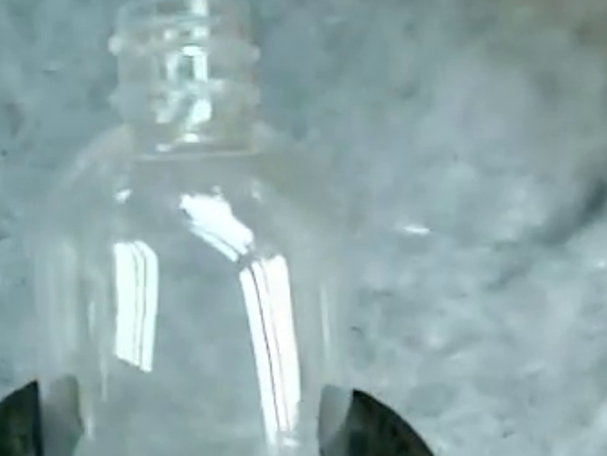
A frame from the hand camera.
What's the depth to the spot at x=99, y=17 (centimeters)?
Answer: 15.5 cm
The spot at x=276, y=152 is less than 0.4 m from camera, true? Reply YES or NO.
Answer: YES
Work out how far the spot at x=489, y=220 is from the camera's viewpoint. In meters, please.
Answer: 0.174 m
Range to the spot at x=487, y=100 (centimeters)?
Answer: 16.7 cm
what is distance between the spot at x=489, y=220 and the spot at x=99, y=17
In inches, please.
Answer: 3.5 in
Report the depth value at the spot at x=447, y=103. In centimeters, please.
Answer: 16.7 cm
